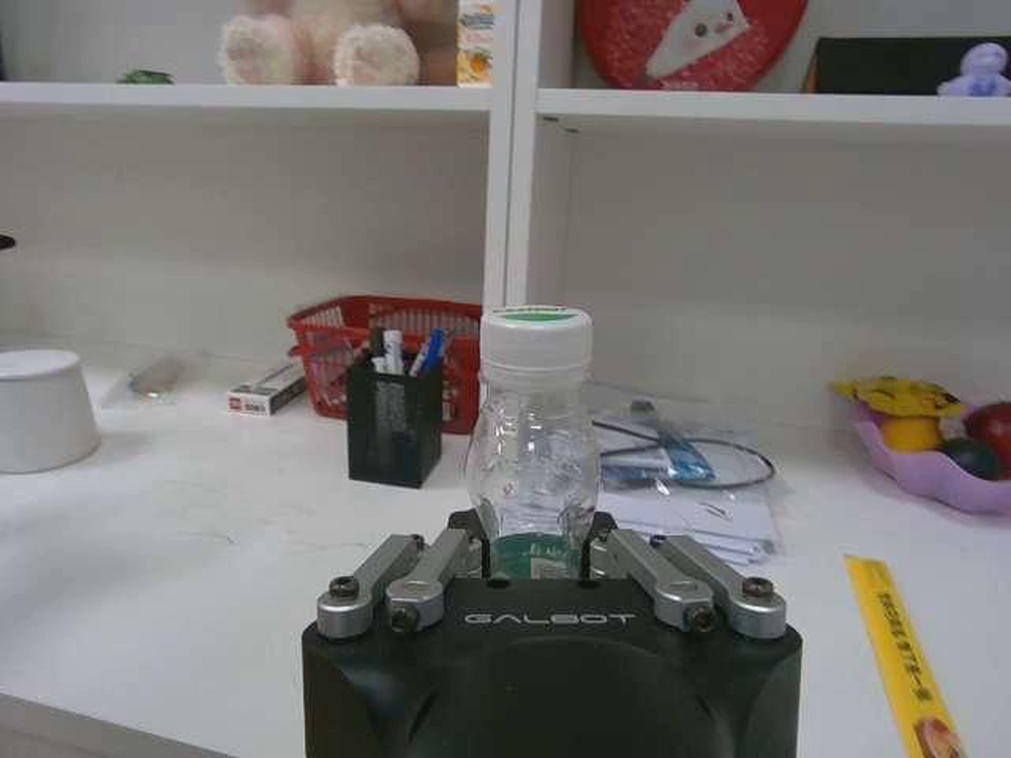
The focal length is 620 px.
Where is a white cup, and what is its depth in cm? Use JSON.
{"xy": [40, 408], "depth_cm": 55.9}
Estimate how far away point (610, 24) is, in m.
0.61
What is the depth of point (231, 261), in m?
0.88
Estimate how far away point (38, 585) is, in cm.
42.5
